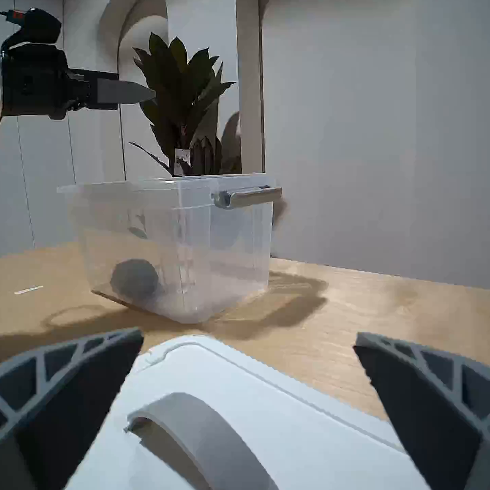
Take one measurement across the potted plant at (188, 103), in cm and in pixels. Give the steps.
Actual size ≈ 37.2 cm
Edges: (140, 107), (218, 101)
Apparent size = √((218 − 140)² + (107 − 101)²) = 78 px
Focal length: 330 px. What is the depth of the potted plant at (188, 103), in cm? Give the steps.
Distance from the camera = focal length × actual size ÷ apparent size = 330 × 37.2 ÷ 78 = 157.4 cm
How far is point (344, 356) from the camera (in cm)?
29.8
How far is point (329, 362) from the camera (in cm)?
28.9
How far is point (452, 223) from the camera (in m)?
1.171
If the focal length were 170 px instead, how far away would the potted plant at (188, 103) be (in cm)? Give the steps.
Distance from the camera = focal length × actual size ÷ apparent size = 170 × 37.2 ÷ 78 = 81.1 cm
